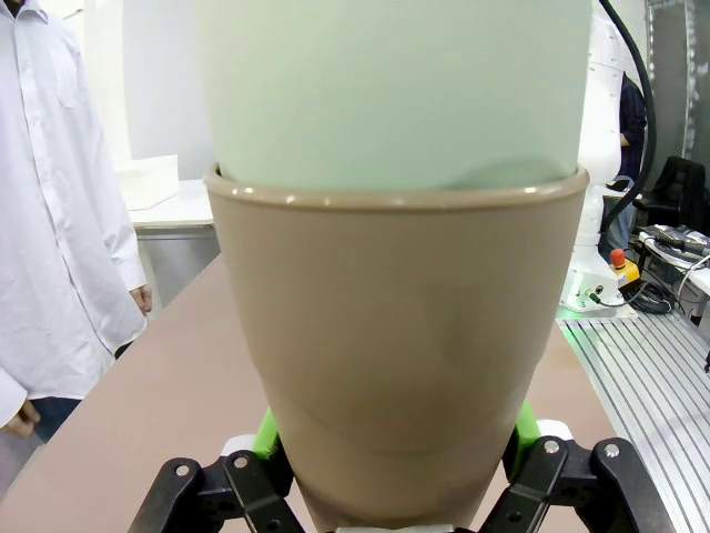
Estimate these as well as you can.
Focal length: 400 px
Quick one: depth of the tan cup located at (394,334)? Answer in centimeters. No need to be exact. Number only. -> 6
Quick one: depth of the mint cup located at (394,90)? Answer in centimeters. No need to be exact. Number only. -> 5
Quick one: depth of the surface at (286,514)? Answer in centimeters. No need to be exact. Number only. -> 8
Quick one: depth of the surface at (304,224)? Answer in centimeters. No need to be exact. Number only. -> 6
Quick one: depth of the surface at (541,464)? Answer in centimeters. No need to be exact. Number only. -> 8
